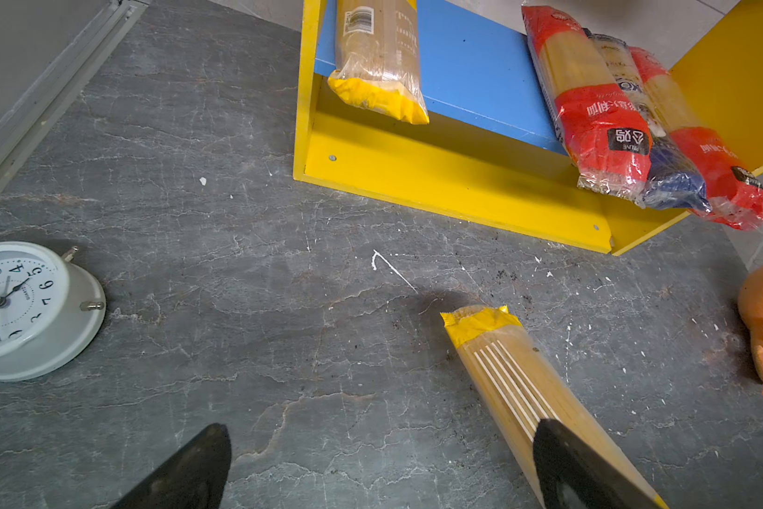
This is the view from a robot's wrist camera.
Q: How far would my fingertips travel in a straight line to get to the blue board at pixel column 479, row 80?
A: Around 348 mm.
Q: What is the distance that the fingertips are from the white alarm clock at pixel column 23, row 304?
A: Around 273 mm.
Q: Distance between end-effector fingertips and the yellow-topped bag at pixel column 377, row 82?
A: Around 222 mm.
